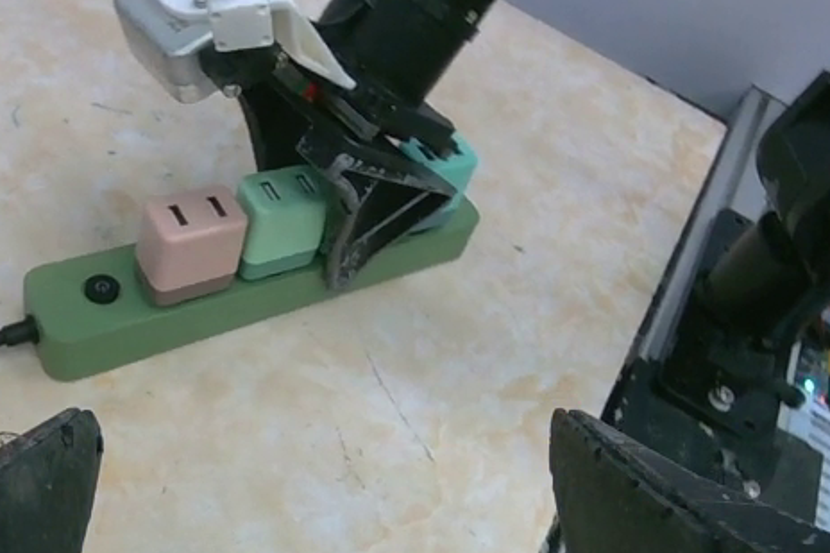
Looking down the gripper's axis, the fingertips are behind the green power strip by 0.14m.
